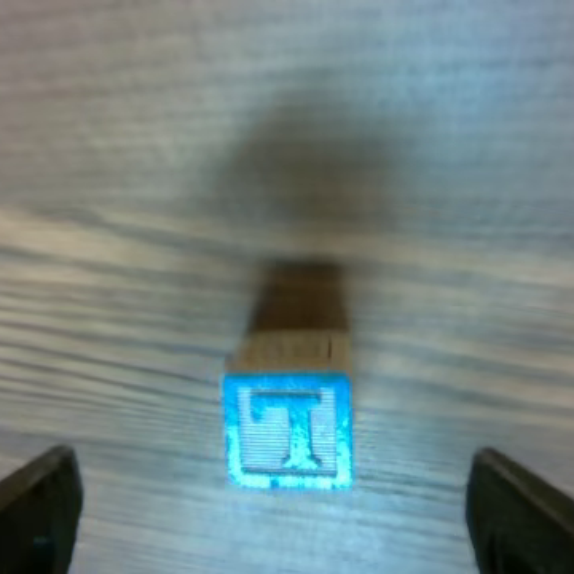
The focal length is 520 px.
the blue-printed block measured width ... 28 mm
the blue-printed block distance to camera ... 115 mm
